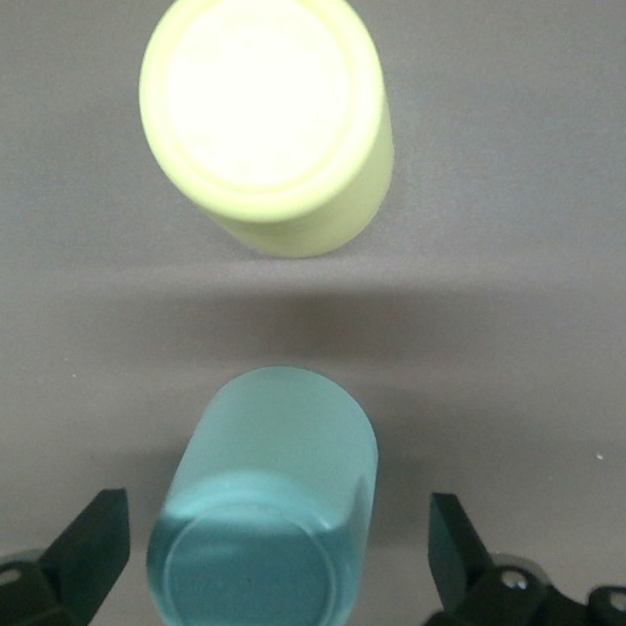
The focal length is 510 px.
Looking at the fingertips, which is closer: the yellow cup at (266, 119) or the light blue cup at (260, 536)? The light blue cup.
